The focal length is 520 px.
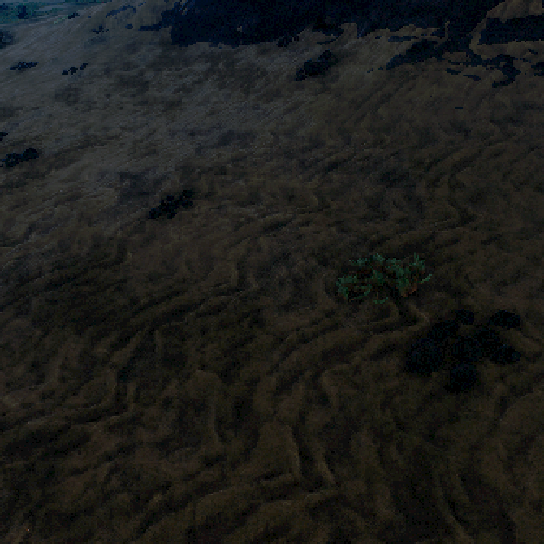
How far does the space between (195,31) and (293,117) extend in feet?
21.8

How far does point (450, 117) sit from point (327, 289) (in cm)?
304

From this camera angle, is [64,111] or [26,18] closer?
[64,111]

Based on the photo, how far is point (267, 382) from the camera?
323 cm

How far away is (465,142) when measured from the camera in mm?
5406

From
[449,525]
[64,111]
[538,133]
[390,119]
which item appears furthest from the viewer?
[64,111]

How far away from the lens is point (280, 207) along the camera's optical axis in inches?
212

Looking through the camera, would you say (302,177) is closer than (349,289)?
No

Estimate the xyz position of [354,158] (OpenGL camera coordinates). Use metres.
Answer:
(0.94, 1.21, -5.89)

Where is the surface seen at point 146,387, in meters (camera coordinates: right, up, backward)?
(-0.81, -0.78, -3.45)

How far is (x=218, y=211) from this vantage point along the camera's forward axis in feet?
18.2

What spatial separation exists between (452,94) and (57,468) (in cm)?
555

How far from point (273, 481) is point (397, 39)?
7015mm

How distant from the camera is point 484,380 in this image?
2.87 m

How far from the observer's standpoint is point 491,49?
6.37 m

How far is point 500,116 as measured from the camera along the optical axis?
18.0 feet

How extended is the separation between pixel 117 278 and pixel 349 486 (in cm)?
301

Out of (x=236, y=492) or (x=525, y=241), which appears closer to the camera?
(x=236, y=492)

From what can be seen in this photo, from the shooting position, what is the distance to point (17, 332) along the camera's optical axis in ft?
14.2

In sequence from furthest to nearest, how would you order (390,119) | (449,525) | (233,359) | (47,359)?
(390,119) → (47,359) → (233,359) → (449,525)

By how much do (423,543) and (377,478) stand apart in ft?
1.33

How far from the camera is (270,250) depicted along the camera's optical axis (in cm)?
467

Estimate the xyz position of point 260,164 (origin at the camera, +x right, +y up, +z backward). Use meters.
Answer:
(-0.10, 1.21, -6.39)
